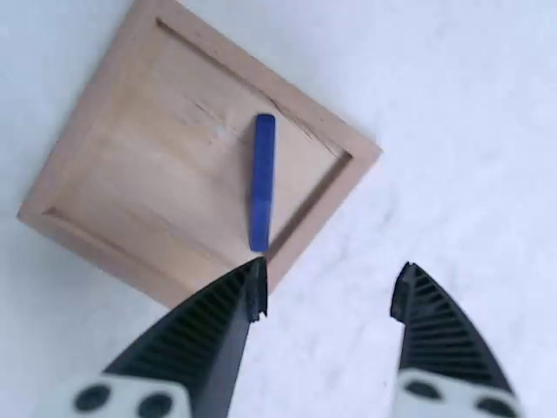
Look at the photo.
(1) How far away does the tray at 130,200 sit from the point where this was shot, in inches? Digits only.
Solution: 7.0
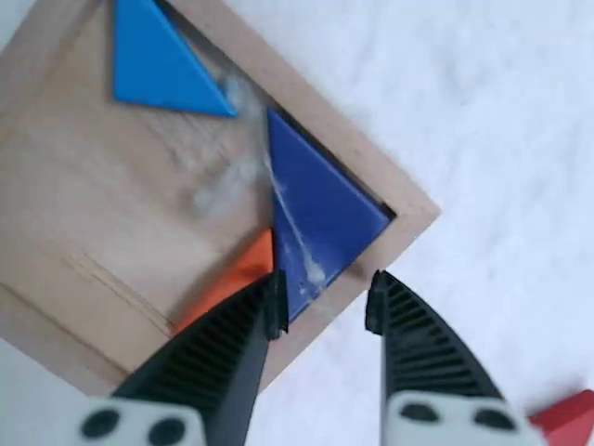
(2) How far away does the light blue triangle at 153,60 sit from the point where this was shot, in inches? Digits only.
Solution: 4.4
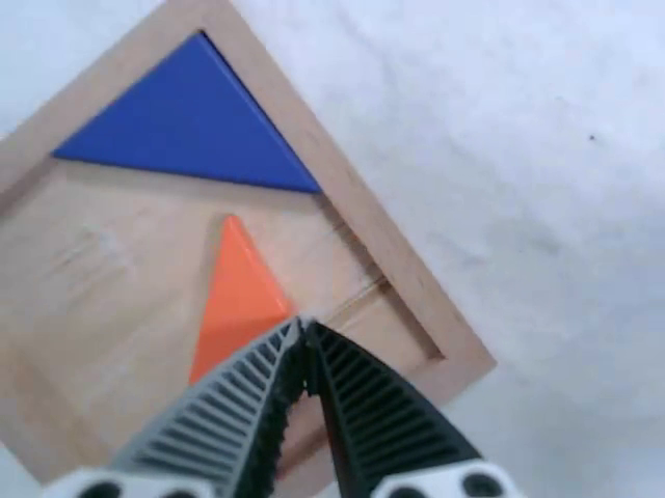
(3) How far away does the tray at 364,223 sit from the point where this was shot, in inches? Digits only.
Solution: 4.9
